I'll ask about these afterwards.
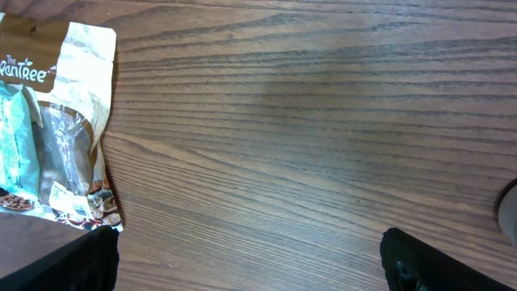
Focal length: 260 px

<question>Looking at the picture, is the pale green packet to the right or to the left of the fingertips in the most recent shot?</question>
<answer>left</answer>
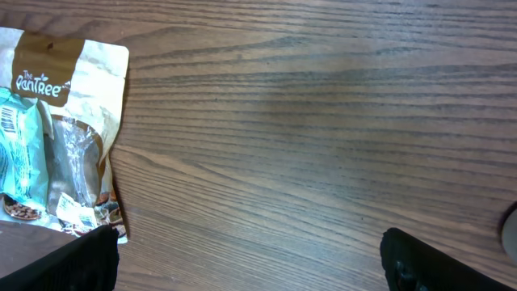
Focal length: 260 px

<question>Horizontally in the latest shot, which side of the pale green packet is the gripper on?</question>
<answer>right</answer>
